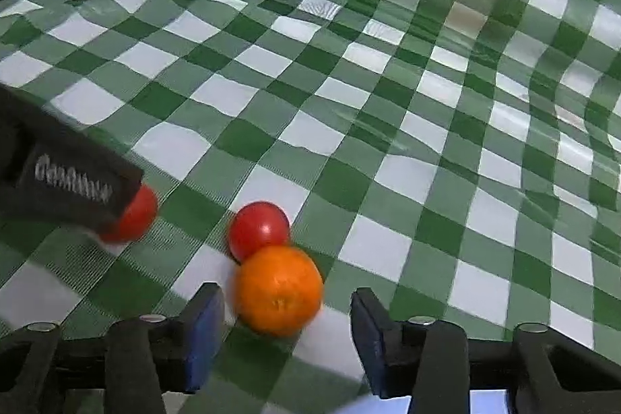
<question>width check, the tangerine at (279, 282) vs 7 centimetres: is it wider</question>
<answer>No</answer>
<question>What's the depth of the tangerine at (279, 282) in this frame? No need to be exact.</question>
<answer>It's roughly 20 centimetres from the lens.</answer>
